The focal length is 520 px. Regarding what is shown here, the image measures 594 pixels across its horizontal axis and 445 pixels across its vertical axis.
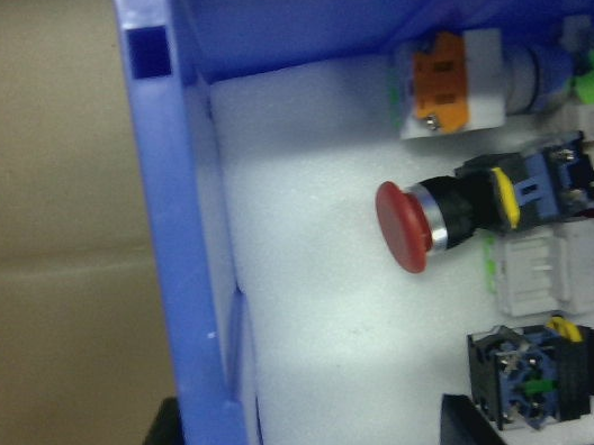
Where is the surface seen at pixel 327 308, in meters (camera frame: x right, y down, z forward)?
(0.013, 0.038, 0.227)

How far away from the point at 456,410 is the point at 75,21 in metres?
0.225

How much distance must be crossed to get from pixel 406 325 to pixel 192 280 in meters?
0.143

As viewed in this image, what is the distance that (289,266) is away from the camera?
224 mm

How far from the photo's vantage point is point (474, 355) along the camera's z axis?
22.5 cm

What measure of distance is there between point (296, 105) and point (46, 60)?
12.0cm

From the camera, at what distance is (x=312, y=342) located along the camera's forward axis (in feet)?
0.747

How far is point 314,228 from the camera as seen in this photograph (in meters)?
0.223

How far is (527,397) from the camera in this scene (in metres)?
0.211

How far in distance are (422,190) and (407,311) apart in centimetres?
6.1

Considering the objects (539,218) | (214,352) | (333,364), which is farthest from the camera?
(333,364)

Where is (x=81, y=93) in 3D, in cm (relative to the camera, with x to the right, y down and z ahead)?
(-10.0, -6.0, 23.9)

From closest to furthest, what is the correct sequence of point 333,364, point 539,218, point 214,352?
point 214,352, point 539,218, point 333,364

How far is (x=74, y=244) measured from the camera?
24.2 cm

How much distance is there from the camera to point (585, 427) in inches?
9.17

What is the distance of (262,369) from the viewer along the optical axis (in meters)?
0.224

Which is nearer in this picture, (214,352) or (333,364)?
(214,352)

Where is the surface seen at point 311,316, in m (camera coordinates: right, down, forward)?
(0.006, 0.041, 0.227)

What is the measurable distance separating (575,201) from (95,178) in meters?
0.200

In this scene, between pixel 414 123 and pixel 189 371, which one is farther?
pixel 414 123

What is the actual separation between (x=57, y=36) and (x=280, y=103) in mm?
112

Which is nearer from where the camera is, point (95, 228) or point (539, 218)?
point (539, 218)

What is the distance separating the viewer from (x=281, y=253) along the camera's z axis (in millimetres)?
223
